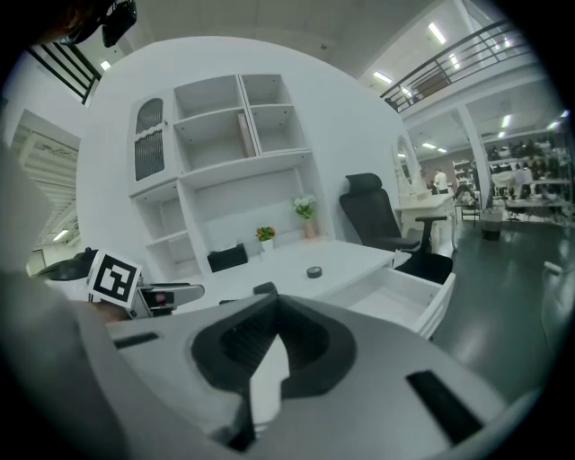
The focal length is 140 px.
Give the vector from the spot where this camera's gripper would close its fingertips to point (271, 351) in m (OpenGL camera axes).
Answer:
(-0.018, -0.276, -0.185)

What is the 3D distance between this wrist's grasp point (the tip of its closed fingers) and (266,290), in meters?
0.28

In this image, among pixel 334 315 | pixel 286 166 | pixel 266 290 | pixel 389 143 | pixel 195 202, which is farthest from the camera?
pixel 389 143

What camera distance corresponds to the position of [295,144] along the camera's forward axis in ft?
2.53

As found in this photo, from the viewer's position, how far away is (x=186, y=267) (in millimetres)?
742

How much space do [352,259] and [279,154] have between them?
1.905 feet

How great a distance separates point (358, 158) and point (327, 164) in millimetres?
359

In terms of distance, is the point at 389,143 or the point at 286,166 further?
the point at 389,143

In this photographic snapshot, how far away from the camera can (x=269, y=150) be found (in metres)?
0.83

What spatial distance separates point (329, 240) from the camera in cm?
75.1

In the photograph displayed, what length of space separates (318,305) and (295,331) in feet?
0.08

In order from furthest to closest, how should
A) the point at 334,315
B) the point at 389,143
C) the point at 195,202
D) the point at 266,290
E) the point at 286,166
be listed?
1. the point at 389,143
2. the point at 286,166
3. the point at 195,202
4. the point at 266,290
5. the point at 334,315

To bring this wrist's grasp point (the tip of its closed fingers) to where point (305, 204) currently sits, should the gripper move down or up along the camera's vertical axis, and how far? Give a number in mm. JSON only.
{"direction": "up", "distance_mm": 195}

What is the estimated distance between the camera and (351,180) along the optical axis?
91.5cm

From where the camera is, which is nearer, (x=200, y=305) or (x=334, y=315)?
(x=334, y=315)

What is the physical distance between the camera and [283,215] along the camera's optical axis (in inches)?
35.57

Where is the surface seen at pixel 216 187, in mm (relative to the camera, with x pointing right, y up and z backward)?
(-401, 265, -785)

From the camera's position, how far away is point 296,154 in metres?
0.66

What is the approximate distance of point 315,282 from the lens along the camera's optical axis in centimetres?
37.3

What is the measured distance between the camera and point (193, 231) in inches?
23.48

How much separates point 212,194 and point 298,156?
565mm

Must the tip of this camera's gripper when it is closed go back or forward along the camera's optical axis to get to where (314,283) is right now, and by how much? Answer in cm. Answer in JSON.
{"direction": "forward", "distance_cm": 26.6}

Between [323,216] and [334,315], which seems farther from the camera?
[323,216]

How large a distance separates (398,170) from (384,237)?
1202mm

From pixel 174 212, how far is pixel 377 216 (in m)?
1.44

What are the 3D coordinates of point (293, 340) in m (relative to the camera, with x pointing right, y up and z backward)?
(0.009, -0.082, -0.084)

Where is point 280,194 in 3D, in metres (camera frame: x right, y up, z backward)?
(-0.002, 0.235, -0.890)
